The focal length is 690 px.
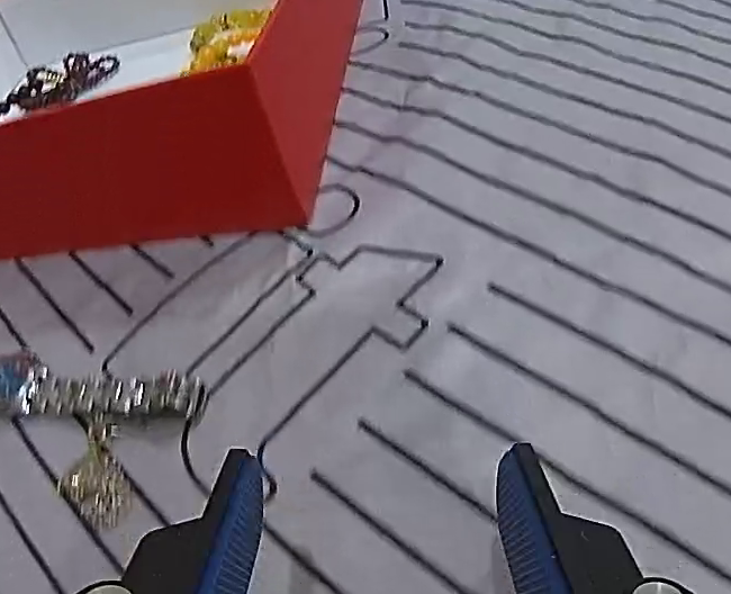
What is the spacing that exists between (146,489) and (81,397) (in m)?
0.040

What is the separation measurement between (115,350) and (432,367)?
0.105 m

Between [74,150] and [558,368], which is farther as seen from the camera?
[74,150]

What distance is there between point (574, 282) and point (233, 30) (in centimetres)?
24.7

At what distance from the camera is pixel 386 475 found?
173 mm

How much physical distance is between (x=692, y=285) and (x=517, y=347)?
0.180 feet

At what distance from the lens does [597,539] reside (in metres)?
0.091

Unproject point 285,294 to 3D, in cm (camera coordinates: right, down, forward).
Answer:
(-2.5, -0.1, 21.9)

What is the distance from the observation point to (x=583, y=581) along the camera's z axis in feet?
0.271

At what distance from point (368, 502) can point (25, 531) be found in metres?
0.106

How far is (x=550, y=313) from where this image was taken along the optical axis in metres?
0.191

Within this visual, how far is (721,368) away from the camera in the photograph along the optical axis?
16.7cm

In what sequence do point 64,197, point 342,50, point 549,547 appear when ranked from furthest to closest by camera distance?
point 342,50 > point 64,197 > point 549,547

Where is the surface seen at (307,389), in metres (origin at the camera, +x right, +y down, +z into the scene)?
(-0.016, 0.026, 0.195)

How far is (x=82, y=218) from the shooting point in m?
0.243

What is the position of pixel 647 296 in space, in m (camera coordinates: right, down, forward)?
(0.080, 0.000, 0.187)

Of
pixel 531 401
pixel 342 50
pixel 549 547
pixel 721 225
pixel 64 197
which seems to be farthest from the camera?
pixel 342 50

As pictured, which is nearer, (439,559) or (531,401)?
(439,559)

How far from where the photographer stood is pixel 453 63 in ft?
0.929

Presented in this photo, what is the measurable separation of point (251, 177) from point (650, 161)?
0.440 feet

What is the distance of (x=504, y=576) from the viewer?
0.487 ft

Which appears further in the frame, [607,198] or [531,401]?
[607,198]

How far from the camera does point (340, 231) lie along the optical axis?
23.2 cm
